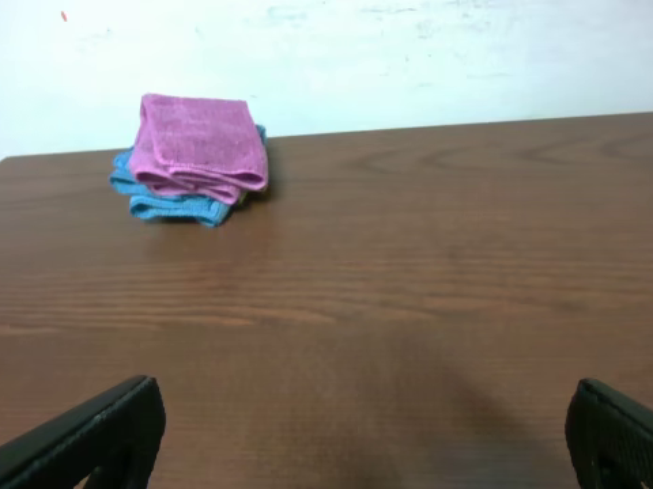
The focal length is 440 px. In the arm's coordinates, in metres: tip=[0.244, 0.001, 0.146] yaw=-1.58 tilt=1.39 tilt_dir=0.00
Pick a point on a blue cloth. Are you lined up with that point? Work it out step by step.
Blue cloth: pixel (150, 205)
Spot straight below the gripper: below the picture
Offset right in the picture ≈ -0.218 m
Offset up in the picture ≈ 0.316 m
Picture right, in the arm's axes = (cos(yaw), sin(yaw)) = (cos(-1.58), sin(-1.58)) = (-0.009, -1.000)
Picture up, in the arm's axes = (-sin(yaw), cos(yaw)) = (1.000, -0.009)
Move = offset right * picture right + offset up * picture up = -0.218 * (-0.009, -1.000) + 0.316 * (1.000, -0.009) = (0.318, 0.215) m
Goal = tip + move = (0.244, 0.001) + (0.318, 0.215) = (0.562, 0.216) m
Distance to move = sqrt(0.318^2 + 0.215^2) = 0.384 m
Lined up (within 0.02 m)? 0.384 >= 0.02, so no
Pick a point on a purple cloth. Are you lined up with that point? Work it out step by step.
Purple cloth: pixel (199, 155)
Spot straight below the gripper: below the picture
Offset right in the picture ≈ -0.160 m
Offset up in the picture ≈ 0.331 m
Picture right, in the arm's axes = (cos(yaw), sin(yaw)) = (cos(-1.58), sin(-1.58)) = (-0.009, -1.000)
Picture up, in the arm's axes = (-sin(yaw), cos(yaw)) = (1.000, -0.009)
Move = offset right * picture right + offset up * picture up = -0.160 * (-0.009, -1.000) + 0.331 * (1.000, -0.009) = (0.332, 0.157) m
Goal = tip + move = (0.244, 0.001) + (0.332, 0.157) = (0.576, 0.158) m
Distance to move = sqrt(0.332^2 + 0.157^2) = 0.367 m
Lined up (within 0.02 m)? 0.367 >= 0.02, so no
